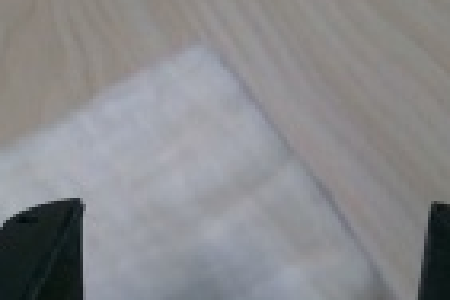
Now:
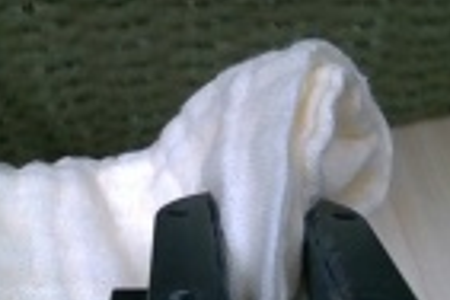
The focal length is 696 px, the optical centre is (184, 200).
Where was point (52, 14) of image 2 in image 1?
out of view
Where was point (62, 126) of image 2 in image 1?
out of view
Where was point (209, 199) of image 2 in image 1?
on the gripper
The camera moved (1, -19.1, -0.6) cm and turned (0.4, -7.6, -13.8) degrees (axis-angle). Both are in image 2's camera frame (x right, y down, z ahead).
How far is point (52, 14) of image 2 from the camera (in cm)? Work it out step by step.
Match in image 1: out of view, so can't triangulate
Depth ≈ 20.6 cm
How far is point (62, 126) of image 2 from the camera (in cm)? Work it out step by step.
Match in image 1: out of view, so can't triangulate
Depth ≈ 25.7 cm
